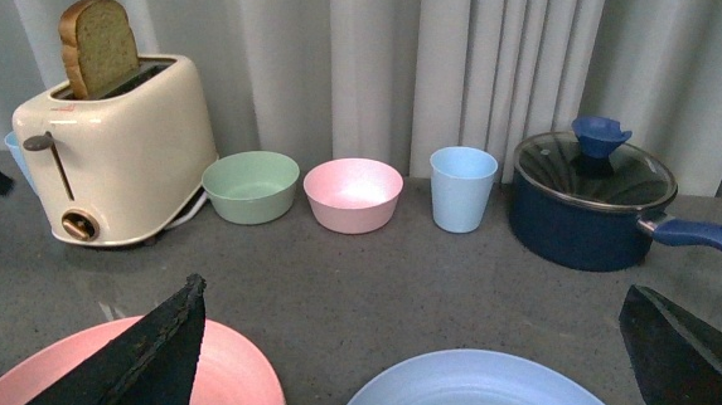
Operator: Which half of the picture (left or right) would you mask so that the part of the pot at pixel (592, 194) disappears?
(A) left
(B) right
Robot: (B)
Operator: If this image were projected onto a thin screen and watched from in front of the screen, would the toaster at pixel (117, 159) appear to the left or right of the blue cup at pixel (456, 162)?
(A) left
(B) right
Robot: (A)
